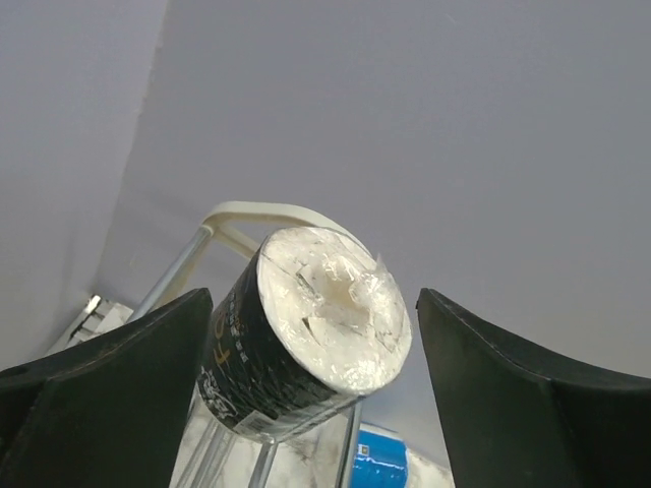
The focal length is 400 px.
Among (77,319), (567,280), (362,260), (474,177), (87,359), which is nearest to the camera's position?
(87,359)

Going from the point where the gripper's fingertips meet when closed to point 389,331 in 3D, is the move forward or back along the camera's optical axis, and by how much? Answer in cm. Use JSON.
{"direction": "forward", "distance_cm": 6.2}

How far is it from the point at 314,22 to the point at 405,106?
0.101 metres

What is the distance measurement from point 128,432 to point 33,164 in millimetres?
262

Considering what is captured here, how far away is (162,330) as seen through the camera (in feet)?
0.357

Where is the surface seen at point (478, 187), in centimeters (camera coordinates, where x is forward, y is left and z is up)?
(38.4, -14.5, 5.9)

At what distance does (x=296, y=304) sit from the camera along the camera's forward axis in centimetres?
19.2

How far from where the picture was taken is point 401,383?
62.6 centimetres

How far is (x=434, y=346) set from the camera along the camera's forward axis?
0.128m

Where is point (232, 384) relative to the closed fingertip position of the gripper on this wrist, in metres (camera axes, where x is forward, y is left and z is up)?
(0.068, 0.046, -0.055)

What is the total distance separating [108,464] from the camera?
83mm

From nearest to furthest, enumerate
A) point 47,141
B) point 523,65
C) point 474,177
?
point 47,141 → point 523,65 → point 474,177

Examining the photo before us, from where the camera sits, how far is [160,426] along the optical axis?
107 mm

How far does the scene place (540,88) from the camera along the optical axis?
313 mm

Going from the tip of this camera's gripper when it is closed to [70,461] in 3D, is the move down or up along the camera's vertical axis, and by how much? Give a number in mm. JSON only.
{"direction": "down", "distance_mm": 20}

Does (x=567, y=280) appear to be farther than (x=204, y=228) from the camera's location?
Yes

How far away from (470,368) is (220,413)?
7.14 inches

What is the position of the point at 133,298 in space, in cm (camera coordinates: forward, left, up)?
(61.0, 30.0, -7.6)

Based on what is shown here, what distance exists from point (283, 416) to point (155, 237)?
1.239 ft

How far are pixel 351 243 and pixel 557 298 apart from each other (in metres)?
0.335

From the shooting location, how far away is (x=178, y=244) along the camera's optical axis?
514 mm

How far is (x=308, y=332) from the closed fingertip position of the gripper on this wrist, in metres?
0.042

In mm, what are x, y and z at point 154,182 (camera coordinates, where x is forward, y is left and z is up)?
(453, 199, 76)

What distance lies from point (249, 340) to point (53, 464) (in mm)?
131

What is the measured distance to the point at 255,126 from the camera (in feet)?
1.259

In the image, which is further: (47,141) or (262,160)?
(262,160)

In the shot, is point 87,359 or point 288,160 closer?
point 87,359
